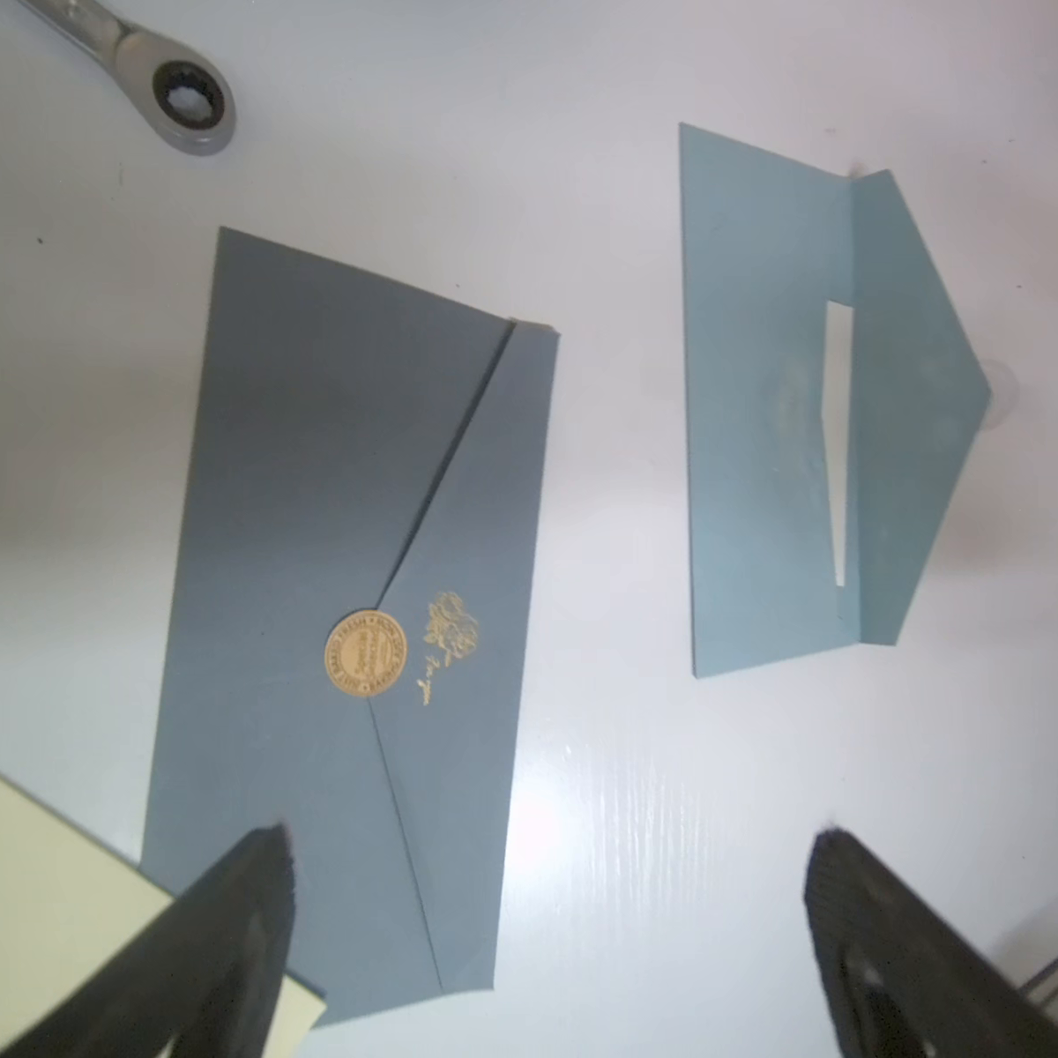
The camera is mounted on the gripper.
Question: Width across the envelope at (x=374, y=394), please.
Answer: 10.9 centimeters.

